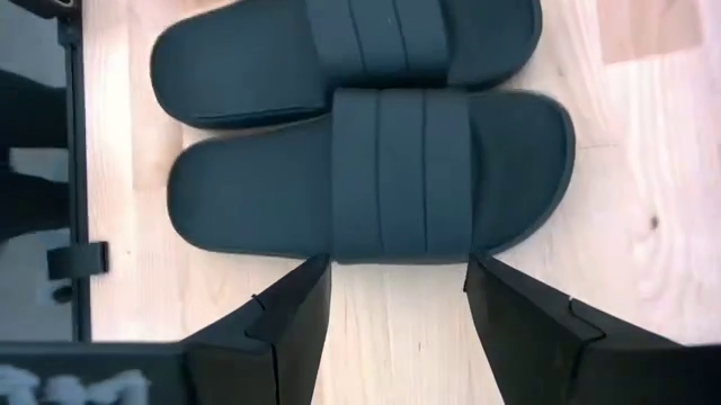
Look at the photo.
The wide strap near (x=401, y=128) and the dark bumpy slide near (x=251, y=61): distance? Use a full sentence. The 3D distance between the wide strap near (x=401, y=128) and the dark bumpy slide near (x=251, y=61) comes to 12.0 centimetres.
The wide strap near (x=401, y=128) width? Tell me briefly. The wide strap near (x=401, y=128) measures 6.6 centimetres across.
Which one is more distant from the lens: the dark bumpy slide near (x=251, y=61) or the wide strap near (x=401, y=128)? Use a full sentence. Ranking the dark bumpy slide near (x=251, y=61) and the wide strap near (x=401, y=128) by depth, the farther comes out as the dark bumpy slide.
